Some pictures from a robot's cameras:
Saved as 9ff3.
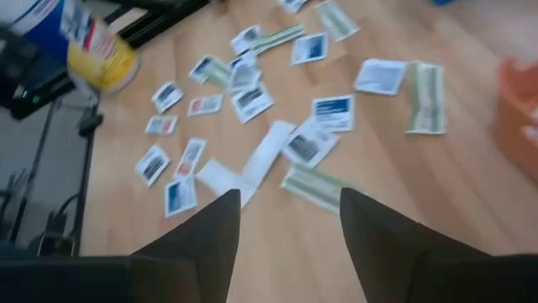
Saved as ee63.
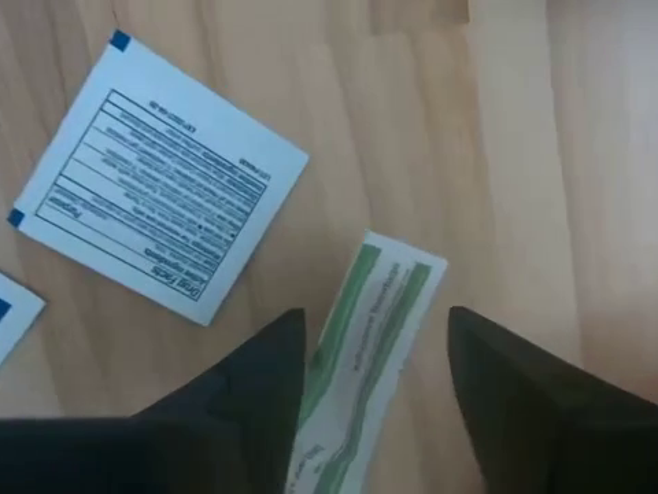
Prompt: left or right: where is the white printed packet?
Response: left

